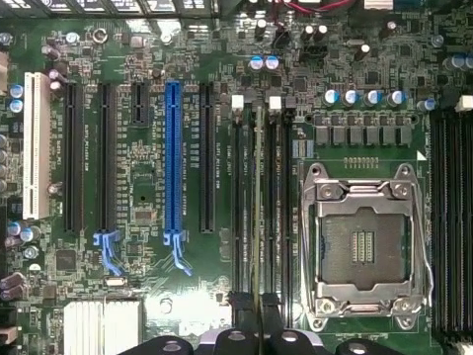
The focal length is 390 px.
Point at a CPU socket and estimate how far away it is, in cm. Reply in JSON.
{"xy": [364, 264], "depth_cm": 23.9}
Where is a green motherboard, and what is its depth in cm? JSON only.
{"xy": [248, 151], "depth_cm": 24.0}
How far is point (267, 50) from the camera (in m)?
0.244
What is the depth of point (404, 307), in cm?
23.6
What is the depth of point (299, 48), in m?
0.243
